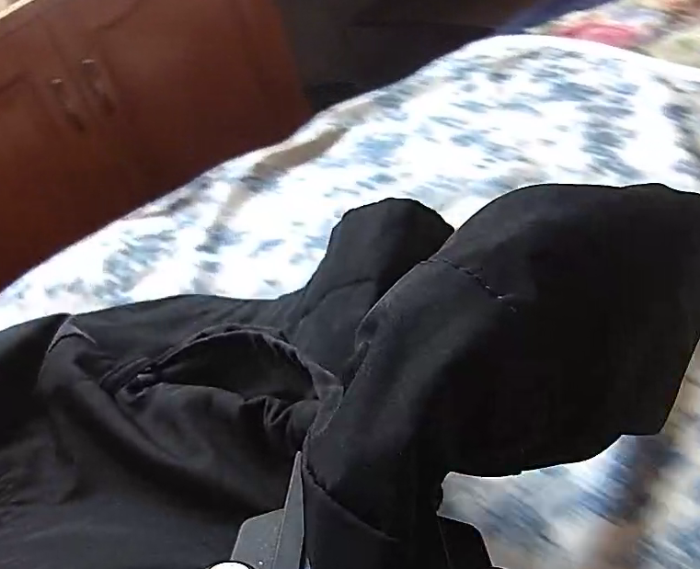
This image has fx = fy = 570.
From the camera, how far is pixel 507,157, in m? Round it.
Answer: 0.41
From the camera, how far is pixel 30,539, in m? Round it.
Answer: 0.16
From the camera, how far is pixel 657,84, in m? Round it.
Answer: 0.44
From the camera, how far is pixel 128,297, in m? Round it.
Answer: 0.38
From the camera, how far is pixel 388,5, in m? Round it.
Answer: 1.19
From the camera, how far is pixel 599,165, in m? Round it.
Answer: 0.37
